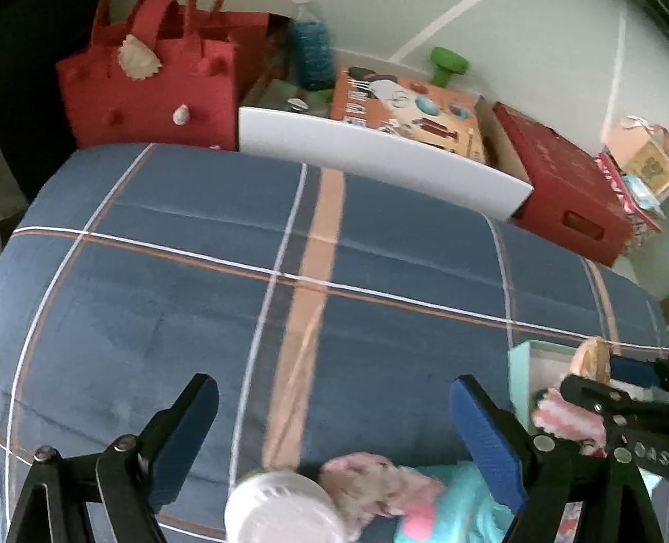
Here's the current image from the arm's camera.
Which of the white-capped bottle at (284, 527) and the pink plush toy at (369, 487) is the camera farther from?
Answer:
the pink plush toy
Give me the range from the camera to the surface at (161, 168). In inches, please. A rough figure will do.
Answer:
12 in
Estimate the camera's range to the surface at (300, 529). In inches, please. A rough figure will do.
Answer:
4 in
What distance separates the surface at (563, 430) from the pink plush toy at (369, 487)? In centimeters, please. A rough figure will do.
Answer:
17 cm
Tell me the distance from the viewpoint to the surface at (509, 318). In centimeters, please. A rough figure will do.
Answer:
30 cm
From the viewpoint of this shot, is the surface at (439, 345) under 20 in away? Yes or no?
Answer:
yes
